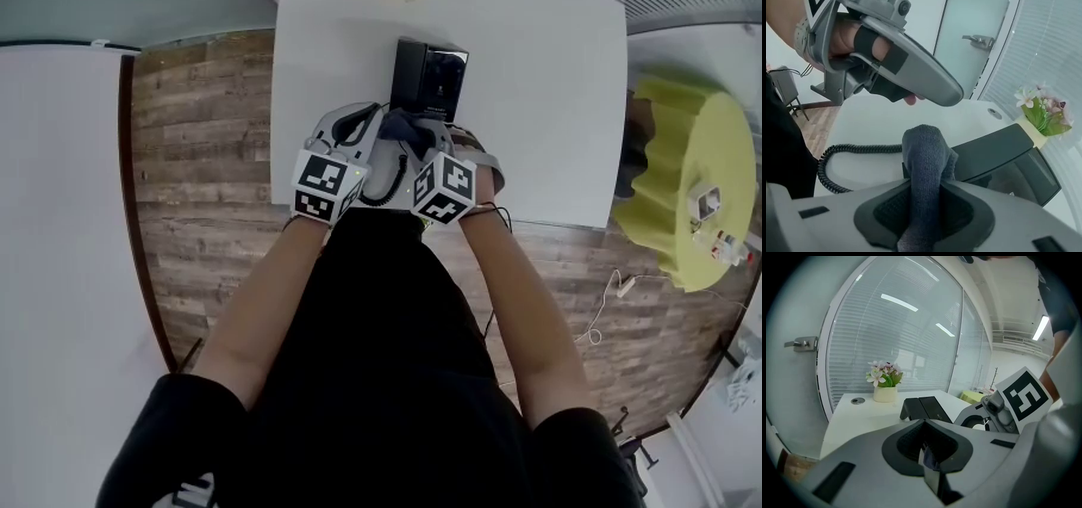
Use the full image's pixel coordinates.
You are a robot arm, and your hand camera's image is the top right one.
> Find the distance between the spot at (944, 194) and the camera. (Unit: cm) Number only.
7.8
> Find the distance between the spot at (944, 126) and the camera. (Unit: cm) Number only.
24.2
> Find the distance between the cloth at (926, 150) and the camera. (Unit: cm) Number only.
9.8
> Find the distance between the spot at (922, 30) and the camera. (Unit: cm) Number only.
92.6
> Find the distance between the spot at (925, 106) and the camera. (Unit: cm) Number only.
28.6
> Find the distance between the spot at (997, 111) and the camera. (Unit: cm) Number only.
38.2
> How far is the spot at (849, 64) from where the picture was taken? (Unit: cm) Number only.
8.2
